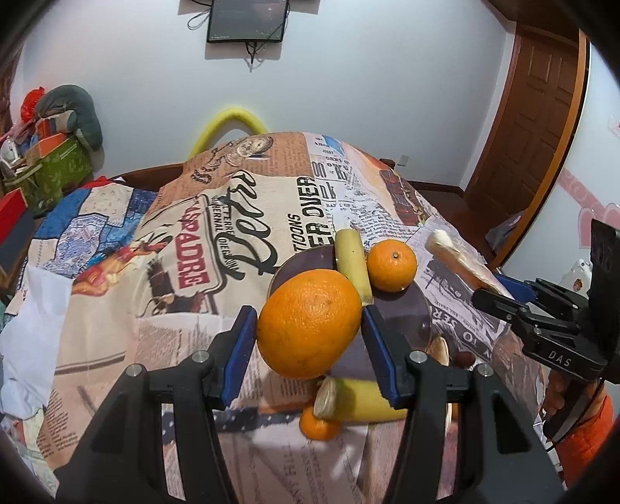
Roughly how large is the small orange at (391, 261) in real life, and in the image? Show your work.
Physical span ≈ 6.5 cm
Edge pixels: (391, 239), (391, 292)
Apparent span = 292 - 239 = 53 px
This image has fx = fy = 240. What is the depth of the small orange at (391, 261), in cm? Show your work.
Distance from the camera = focal length · physical span / apparent span = 240 · 6.5 / 53 = 29.4 cm
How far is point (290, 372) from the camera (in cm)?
10.1
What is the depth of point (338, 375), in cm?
19.7
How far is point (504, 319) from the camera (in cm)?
13.2
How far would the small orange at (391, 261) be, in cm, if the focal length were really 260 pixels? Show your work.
Distance from the camera = focal length · physical span / apparent span = 260 · 6.5 / 53 = 31.9 cm
